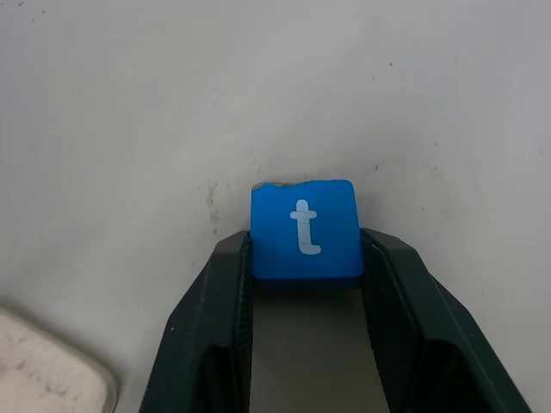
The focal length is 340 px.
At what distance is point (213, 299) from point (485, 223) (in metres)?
0.087

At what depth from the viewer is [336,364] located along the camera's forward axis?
0.283 feet

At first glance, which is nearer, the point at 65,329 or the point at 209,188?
the point at 65,329

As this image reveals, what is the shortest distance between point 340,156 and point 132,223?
0.235 ft

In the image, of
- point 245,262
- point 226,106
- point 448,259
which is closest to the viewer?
point 245,262

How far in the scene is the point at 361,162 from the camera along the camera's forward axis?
0.115 meters

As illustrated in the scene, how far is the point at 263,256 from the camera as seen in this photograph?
8.8 cm

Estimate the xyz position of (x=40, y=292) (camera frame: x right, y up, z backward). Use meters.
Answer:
(-0.066, -0.024, -0.095)

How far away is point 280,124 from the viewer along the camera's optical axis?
0.403 ft

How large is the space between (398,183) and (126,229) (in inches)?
3.45

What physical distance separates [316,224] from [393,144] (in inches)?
1.87

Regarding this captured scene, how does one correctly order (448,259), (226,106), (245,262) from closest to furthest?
(245,262), (448,259), (226,106)

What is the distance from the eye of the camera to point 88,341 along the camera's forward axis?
0.088 m

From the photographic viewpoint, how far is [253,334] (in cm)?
9.1

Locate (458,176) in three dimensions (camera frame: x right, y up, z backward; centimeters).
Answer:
(6.2, 1.0, -11.2)

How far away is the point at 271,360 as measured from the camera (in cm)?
8.7

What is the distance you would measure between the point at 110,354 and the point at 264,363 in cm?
4.0

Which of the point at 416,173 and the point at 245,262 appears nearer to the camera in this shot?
the point at 245,262

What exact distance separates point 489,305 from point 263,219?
0.219 ft

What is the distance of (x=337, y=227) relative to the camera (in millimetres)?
91

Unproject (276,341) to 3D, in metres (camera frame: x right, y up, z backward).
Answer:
(0.001, -0.036, -0.090)

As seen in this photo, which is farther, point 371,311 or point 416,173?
point 416,173

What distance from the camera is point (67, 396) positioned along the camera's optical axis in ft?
0.265
